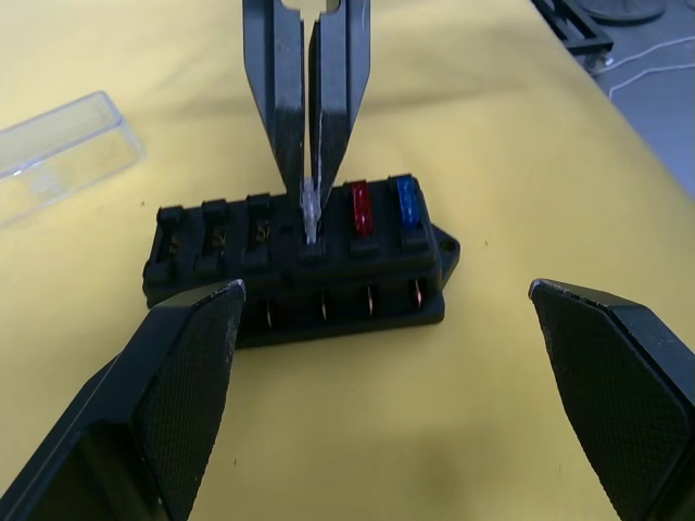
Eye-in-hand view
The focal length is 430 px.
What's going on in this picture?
A pair of dark, narrow gripper tips is holding a small clear fuse at a slot in a black fuse box on a yellow surface, with two more dark gripper fingers in the foreground.
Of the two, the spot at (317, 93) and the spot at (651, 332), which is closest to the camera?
spot at (651, 332)
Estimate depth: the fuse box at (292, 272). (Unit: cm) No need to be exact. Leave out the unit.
13
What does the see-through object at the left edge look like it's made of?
Clear plastic
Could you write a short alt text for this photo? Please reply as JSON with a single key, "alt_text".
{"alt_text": "Dark gripper tips holding a small clear piece at a black fuse box on a yellow table"}
